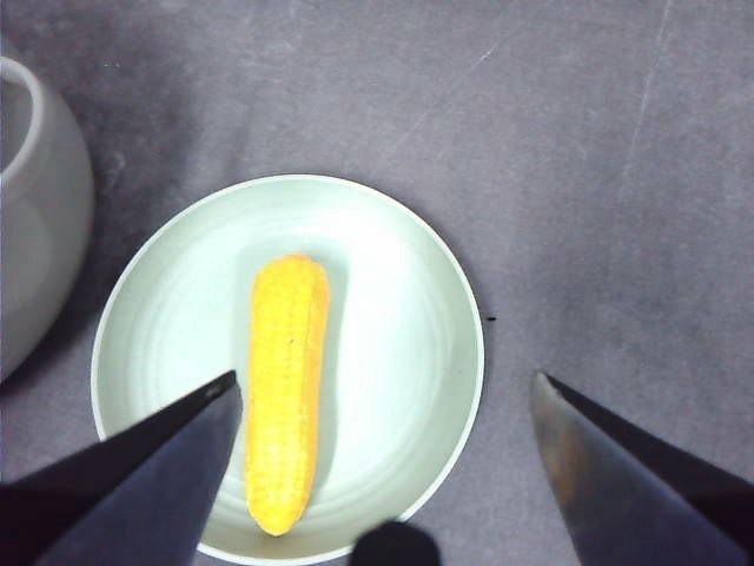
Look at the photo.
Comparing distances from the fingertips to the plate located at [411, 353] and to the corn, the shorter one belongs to the corn.
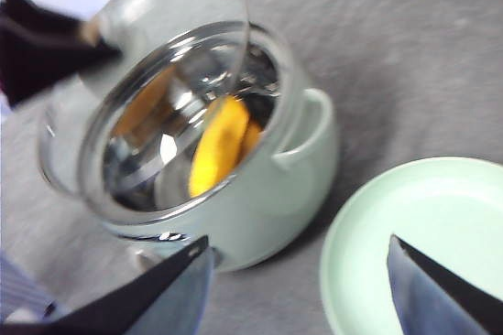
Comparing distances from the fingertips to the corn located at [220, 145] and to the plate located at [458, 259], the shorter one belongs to the plate.
